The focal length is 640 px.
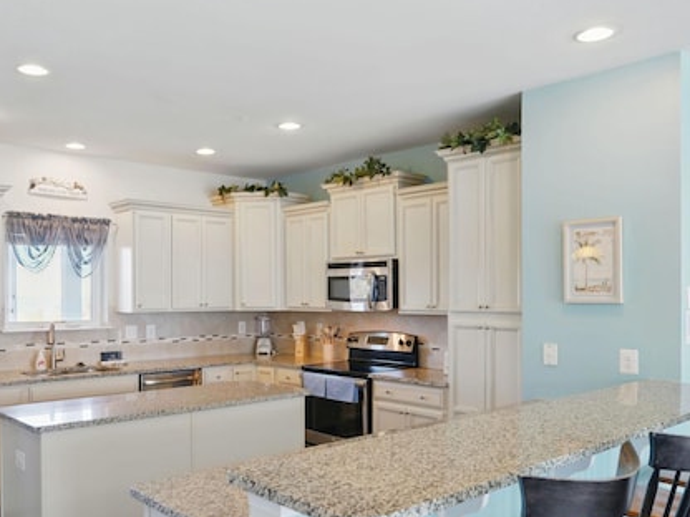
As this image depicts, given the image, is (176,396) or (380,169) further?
(380,169)

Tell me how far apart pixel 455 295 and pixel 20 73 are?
9.41 ft

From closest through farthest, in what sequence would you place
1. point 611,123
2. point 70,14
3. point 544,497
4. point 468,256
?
1. point 544,497
2. point 70,14
3. point 611,123
4. point 468,256

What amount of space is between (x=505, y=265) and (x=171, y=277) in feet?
9.45

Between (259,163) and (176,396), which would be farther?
(259,163)

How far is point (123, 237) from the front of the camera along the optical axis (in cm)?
536

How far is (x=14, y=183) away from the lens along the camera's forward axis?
189 inches

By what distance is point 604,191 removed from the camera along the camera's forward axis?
3.39 metres

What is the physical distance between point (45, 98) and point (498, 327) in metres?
3.03

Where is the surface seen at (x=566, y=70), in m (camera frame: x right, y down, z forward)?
(1.10, -0.95, 3.39)

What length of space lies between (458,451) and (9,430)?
239 cm

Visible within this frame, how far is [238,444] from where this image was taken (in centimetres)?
353

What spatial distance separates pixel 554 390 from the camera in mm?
3577

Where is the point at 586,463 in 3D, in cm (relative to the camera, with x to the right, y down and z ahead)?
(85, 73, 238)

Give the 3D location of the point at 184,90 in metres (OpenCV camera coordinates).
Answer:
(-0.90, -0.95, 3.57)

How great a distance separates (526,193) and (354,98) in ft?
3.68

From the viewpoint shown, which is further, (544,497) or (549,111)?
(549,111)

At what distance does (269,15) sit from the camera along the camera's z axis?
264 cm

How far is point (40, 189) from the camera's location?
494cm

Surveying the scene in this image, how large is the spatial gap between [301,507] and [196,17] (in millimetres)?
2073

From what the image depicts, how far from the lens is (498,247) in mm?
4055

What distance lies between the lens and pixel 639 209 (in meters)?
3.29

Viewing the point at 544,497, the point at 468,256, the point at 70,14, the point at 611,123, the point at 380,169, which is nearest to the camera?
the point at 544,497
